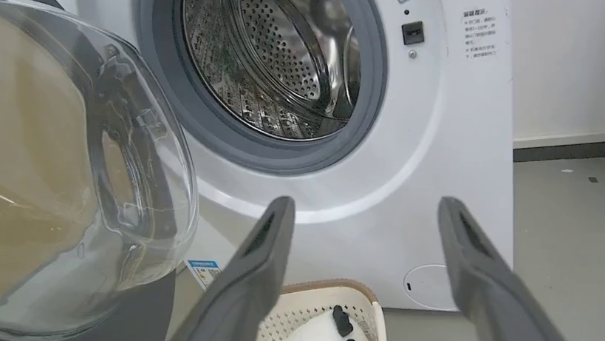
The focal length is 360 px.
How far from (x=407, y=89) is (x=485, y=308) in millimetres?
383

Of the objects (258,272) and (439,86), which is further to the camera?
(439,86)

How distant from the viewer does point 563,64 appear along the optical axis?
766 millimetres

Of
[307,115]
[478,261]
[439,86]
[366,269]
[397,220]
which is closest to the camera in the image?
[478,261]

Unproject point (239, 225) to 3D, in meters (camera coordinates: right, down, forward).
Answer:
(-0.104, 0.092, 0.633)

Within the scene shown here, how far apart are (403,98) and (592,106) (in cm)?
67.2

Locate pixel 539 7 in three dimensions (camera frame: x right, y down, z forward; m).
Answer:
(0.518, -0.360, 0.735)

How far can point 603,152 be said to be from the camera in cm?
81.2

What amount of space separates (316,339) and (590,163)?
0.82 meters

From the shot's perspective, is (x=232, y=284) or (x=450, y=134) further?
(x=450, y=134)

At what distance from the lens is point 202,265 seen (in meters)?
0.75

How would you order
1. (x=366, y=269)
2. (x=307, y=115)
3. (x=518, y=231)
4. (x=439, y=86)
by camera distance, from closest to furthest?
(x=439, y=86) → (x=366, y=269) → (x=518, y=231) → (x=307, y=115)

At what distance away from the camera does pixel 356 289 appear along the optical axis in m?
0.54

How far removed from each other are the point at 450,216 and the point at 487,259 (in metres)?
0.02

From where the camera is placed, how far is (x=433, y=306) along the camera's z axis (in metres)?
0.59

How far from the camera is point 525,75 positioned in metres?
0.81

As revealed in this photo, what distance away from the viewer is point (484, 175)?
423mm

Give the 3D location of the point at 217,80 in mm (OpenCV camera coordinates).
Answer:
(-144, -157, 669)

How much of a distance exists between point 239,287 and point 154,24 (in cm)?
51.6

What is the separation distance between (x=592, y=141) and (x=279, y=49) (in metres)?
0.80

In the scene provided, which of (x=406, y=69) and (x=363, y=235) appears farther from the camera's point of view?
(x=363, y=235)

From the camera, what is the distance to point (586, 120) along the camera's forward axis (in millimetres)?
802

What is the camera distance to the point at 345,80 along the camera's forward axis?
33.27 inches
